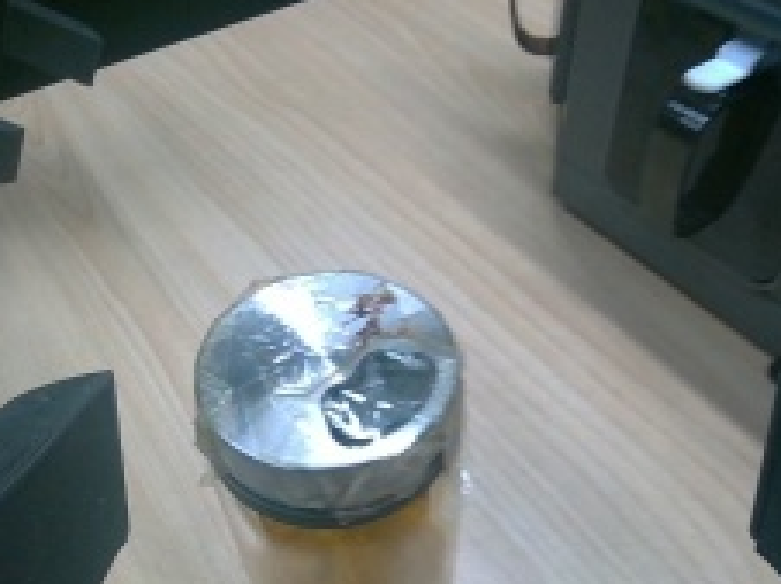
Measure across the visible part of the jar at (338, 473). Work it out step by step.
True size ~ 5.2 cm
Endpoints: (215, 473), (457, 473)
Apparent size = 457 - 215 = 242 px
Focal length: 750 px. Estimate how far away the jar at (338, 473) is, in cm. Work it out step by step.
Depth = focal length * true size / apparent size = 750 * 5.2 / 242 = 16.1 cm
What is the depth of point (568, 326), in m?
0.295
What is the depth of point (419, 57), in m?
0.461
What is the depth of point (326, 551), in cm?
16.1
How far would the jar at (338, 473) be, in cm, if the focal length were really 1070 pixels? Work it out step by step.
Depth = focal length * true size / apparent size = 1070 * 5.2 / 242 = 23.0 cm
